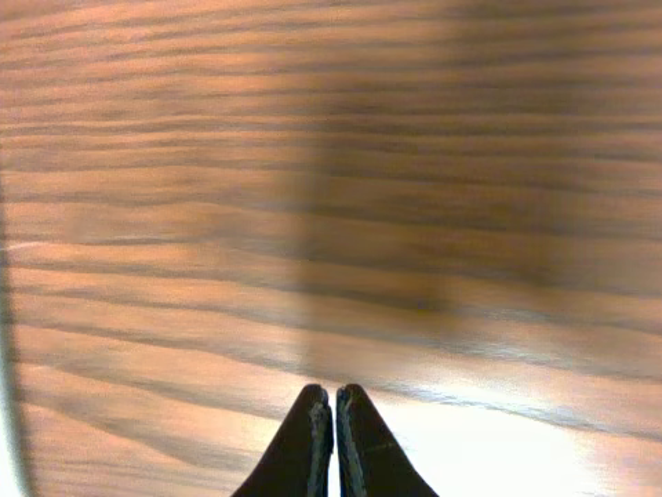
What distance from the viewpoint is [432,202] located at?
114 millimetres

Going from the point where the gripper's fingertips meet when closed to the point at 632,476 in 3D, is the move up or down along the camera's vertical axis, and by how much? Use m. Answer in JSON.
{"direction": "down", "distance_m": 0.022}

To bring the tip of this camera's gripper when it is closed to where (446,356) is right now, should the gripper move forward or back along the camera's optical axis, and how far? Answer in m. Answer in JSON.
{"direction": "forward", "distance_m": 0.021}

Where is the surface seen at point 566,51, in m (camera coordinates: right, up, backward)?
(0.055, 0.046, -0.105)

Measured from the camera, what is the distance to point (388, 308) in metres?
0.119

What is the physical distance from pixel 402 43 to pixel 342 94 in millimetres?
19

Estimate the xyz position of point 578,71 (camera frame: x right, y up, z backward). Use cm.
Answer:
(5.8, 4.2, -10.4)

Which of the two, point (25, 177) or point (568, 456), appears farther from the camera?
point (25, 177)

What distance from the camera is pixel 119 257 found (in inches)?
5.38

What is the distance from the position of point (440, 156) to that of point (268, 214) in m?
0.049

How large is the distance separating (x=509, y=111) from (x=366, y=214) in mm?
43

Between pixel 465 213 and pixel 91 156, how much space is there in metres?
0.111

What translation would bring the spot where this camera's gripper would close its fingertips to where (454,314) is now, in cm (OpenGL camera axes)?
(3.2, 1.7, -2.0)

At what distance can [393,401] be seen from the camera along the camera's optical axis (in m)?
0.121

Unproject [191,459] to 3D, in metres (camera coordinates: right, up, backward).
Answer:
(-0.043, -0.064, -0.137)

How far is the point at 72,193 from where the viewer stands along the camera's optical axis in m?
0.139

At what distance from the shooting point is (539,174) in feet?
0.354

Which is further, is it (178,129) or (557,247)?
(178,129)

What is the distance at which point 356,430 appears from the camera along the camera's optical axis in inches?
2.78

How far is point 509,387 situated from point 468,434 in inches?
0.66

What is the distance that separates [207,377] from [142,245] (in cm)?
4.4

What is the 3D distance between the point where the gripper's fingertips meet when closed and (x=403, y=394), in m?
0.032

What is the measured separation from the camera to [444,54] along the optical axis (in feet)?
0.363

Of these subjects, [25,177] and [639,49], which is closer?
[639,49]

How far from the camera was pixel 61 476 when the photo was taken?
0.148 metres
